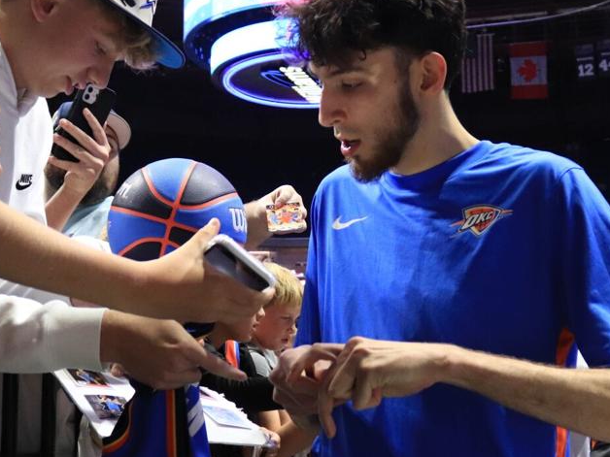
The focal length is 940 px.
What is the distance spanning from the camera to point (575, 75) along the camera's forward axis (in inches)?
1020

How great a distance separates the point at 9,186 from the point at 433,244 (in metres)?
1.03

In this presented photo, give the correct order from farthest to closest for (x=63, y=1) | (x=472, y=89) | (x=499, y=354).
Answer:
(x=472, y=89), (x=63, y=1), (x=499, y=354)

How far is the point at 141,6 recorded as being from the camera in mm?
2707

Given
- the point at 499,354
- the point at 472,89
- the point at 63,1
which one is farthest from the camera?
the point at 472,89

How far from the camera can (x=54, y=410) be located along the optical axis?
236cm

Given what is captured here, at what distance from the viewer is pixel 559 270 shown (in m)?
1.73

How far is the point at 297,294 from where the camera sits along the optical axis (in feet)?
12.9

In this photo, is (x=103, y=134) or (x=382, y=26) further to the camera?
(x=103, y=134)

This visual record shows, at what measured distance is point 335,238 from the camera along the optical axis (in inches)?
81.0

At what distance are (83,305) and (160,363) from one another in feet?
1.47

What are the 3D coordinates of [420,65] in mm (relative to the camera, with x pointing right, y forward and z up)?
(248, 2031, 350)

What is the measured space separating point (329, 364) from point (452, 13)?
89 centimetres

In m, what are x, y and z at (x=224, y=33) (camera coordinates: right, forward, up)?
(-0.77, 9.50, 1.91)

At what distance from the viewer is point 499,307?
173cm

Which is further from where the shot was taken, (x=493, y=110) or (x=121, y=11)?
(x=493, y=110)

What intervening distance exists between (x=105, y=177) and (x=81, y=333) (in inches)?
76.5

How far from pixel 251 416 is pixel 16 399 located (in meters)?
1.45

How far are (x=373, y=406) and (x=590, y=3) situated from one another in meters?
20.8

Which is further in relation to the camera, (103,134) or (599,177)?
(599,177)

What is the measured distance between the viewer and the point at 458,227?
1.82 m

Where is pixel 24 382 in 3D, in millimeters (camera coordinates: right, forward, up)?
(-684, 2391, -382)

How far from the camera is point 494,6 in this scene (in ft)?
67.7
